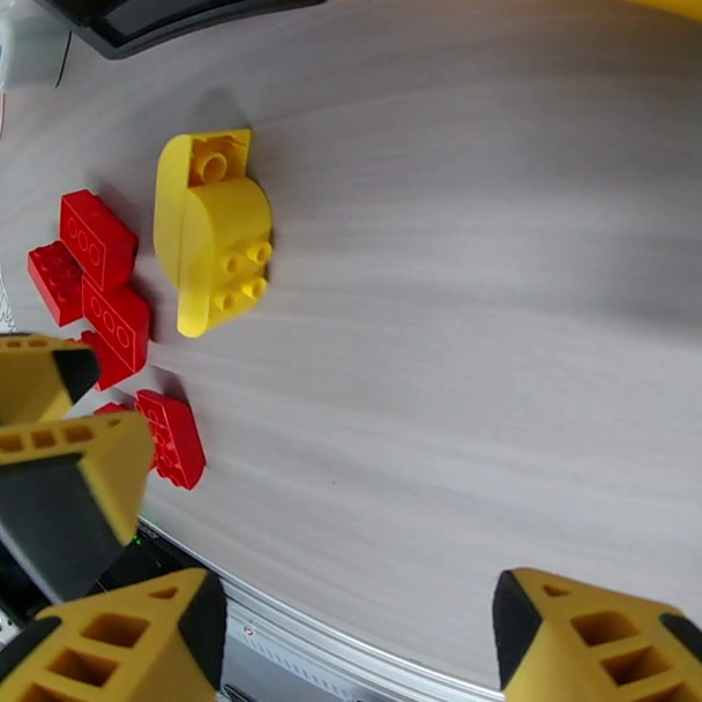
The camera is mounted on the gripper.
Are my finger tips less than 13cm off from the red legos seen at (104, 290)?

No

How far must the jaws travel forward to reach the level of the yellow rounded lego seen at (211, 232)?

105mm

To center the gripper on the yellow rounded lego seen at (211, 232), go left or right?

Left

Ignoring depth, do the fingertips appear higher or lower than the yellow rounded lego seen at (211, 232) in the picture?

Lower

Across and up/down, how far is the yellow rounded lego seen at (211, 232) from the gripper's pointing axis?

Left: 57mm, up: 50mm

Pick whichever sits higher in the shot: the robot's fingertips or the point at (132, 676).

The robot's fingertips

